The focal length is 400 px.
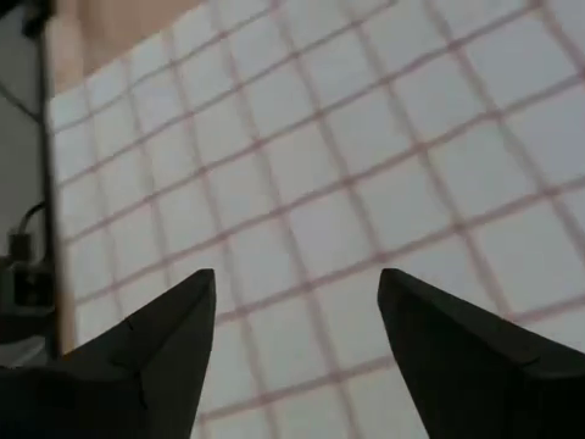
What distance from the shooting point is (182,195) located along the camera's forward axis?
1.155 feet

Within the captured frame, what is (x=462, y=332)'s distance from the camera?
2.83 inches

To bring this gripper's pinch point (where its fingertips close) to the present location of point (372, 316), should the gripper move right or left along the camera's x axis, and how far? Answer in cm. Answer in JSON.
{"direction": "right", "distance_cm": 5.0}

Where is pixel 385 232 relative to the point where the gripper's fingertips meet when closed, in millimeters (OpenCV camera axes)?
(62, -10, 175)

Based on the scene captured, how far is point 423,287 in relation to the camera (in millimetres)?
93

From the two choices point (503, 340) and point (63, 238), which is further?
point (63, 238)

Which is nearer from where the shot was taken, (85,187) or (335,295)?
(335,295)

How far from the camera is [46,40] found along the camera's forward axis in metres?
0.489

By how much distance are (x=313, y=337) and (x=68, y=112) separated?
0.376 meters

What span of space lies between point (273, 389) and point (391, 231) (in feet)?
0.462

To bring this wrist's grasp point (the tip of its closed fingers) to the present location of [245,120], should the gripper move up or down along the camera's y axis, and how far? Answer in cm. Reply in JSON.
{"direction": "up", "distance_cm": 10.8}

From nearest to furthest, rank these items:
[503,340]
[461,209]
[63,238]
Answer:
[503,340] < [461,209] < [63,238]

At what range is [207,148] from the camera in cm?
35.7

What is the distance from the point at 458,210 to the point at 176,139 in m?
0.255

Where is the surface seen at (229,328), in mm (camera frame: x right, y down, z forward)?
(-49, 85, 304)

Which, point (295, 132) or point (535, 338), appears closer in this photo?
point (535, 338)

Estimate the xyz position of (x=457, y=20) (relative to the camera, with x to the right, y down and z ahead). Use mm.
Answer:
(126, -152, 308)

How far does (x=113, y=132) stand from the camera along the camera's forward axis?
0.404 metres

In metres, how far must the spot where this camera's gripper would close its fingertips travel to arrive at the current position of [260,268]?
0.202

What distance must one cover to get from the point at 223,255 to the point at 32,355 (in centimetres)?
21.6

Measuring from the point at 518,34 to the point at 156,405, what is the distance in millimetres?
335

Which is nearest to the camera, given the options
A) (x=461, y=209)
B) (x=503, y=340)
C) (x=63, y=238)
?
(x=503, y=340)

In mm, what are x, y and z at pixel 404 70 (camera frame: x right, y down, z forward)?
(86, -116, 312)

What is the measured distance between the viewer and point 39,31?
500mm

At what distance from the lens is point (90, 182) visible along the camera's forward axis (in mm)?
397

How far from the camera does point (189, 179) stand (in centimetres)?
35.4

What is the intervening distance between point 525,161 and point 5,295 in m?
0.418
